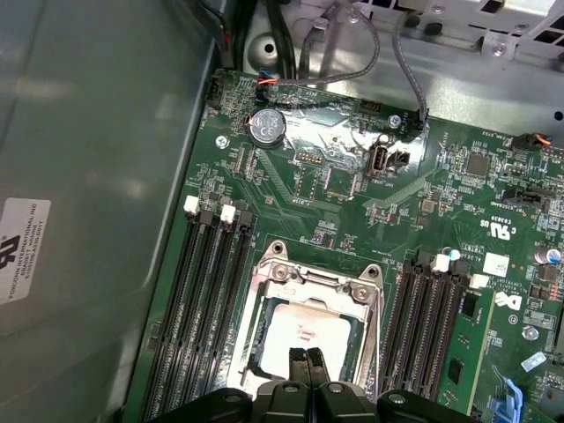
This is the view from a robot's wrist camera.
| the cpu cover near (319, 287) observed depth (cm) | 19.1 |
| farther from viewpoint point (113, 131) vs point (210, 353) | point (210, 353) |
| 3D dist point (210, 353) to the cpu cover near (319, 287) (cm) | 7.2 |
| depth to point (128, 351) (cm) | 19.4 |
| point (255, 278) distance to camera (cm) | 19.7 |
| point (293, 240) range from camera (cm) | 19.9 |
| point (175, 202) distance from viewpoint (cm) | 20.2 |
